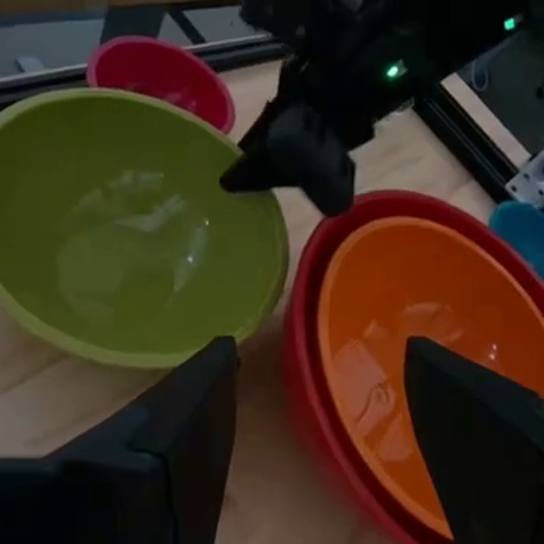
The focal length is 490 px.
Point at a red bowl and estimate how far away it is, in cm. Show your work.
Position in the image: (141, 65)
Opposite edges: (93, 52), (232, 100)
Size in the image = sqrt((232 - 93)**2 + (100 - 52)**2) = 147 px
True size ~ 11.6 cm
Depth = focal length * true size / size in the image = 490 * 11.6 / 147 = 38.7 cm
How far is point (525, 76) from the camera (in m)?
3.26
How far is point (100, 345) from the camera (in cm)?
27.4
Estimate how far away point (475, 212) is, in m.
0.60
